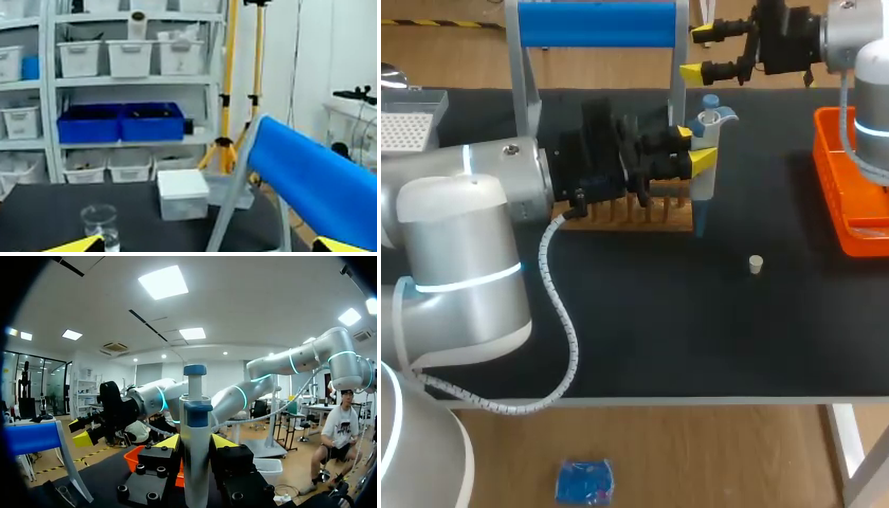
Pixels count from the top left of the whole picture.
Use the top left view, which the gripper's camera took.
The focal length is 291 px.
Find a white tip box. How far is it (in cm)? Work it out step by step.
Position in the image: (182, 192)
Endpoints: (159, 195), (210, 193)
Span in pixels = √((210 - 159)² + (195 - 193)²) = 51 px
Real span ≈ 10.8 cm
Distance from the camera = focal length · real span / span in pixels = 291 · 10.8 / 51 = 61.6 cm
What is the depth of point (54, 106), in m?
1.707
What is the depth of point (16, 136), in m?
1.762
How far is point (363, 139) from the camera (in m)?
2.836
